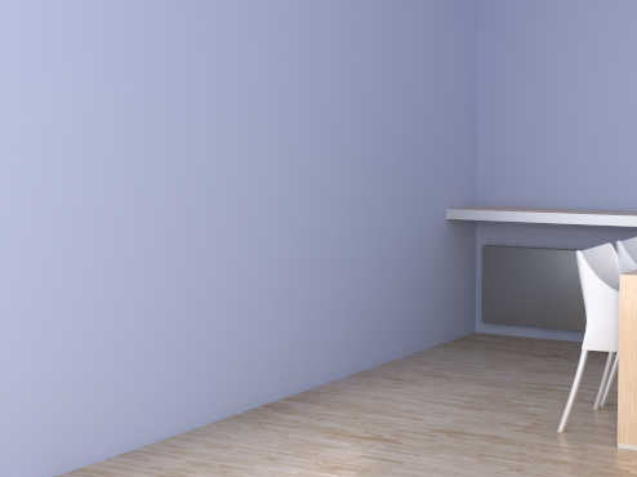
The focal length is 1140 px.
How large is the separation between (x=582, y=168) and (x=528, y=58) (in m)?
0.79

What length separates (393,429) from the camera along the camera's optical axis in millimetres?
5006

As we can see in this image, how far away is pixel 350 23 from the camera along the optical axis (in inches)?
237

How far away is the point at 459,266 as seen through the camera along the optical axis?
23.9 feet

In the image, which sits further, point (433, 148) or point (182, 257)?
point (433, 148)

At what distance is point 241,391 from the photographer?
211 inches

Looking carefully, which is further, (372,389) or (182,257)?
(372,389)

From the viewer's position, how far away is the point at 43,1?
4.20 metres

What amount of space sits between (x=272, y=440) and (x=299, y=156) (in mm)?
1492

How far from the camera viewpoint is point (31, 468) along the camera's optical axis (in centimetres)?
427

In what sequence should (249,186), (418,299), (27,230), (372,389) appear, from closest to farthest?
1. (27,230)
2. (249,186)
3. (372,389)
4. (418,299)

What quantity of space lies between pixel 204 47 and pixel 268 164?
0.71 m

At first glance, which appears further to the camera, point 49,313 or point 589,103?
point 589,103

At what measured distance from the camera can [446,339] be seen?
718cm

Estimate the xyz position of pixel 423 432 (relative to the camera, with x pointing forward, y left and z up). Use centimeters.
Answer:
(496, -46, -84)

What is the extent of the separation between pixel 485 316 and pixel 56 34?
13.0ft

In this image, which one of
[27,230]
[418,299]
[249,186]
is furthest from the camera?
[418,299]

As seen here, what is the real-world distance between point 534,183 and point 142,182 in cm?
331

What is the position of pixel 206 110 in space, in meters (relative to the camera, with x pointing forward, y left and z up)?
(5.03, 0.48, 0.56)

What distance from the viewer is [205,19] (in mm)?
4989

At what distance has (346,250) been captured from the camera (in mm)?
6088

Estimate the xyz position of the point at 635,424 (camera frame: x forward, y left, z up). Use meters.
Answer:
(4.63, -1.29, -0.76)

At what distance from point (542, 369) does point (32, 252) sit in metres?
3.15
